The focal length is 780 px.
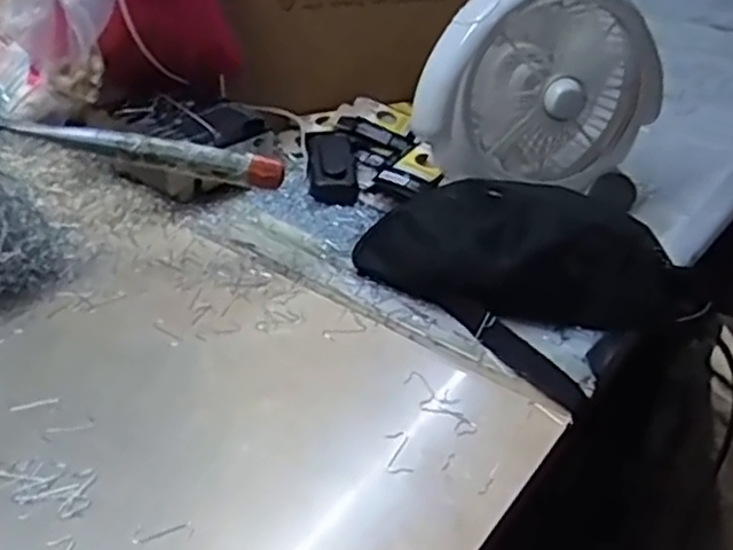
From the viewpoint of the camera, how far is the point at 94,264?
0.680 meters

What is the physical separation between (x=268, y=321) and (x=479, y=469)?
0.214 meters

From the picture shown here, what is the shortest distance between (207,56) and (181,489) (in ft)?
1.667

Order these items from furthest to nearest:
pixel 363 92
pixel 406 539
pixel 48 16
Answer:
pixel 363 92
pixel 48 16
pixel 406 539

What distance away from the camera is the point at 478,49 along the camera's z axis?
0.721 metres

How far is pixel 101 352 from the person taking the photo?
609 millimetres

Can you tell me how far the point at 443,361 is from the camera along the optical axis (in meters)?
0.612

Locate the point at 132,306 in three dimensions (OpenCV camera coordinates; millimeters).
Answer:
(-194, 26, 650)

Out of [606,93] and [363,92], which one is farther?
[363,92]

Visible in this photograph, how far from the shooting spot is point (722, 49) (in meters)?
1.224

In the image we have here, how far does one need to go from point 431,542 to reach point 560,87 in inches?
16.71

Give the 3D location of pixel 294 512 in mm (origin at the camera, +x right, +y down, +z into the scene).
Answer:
(-45, 149, 495)

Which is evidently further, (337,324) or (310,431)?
(337,324)

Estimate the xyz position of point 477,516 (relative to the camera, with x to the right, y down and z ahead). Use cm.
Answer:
(7.0, 15.3, 49.9)

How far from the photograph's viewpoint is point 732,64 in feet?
3.912

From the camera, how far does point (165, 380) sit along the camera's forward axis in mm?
581

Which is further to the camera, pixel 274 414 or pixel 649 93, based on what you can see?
pixel 649 93

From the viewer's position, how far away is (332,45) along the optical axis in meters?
0.901

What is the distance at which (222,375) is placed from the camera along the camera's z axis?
586 mm

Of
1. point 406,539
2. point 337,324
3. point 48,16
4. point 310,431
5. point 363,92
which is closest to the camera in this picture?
point 406,539

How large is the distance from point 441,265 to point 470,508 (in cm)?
20.6

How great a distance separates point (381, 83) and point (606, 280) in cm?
44.1

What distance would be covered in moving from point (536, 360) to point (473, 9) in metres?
0.328
